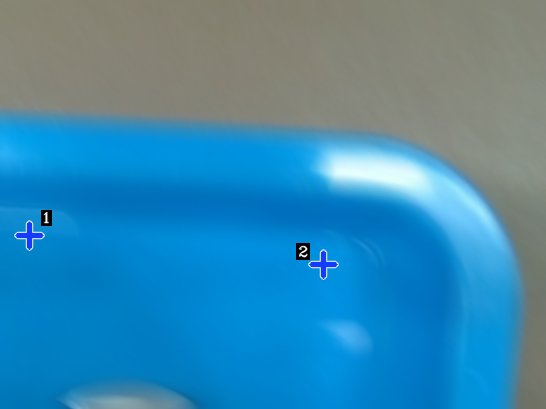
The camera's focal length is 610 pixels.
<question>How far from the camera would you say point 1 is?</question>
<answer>16.3 cm</answer>
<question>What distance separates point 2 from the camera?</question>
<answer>16.8 cm</answer>
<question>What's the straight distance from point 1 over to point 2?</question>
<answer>8.2 cm</answer>
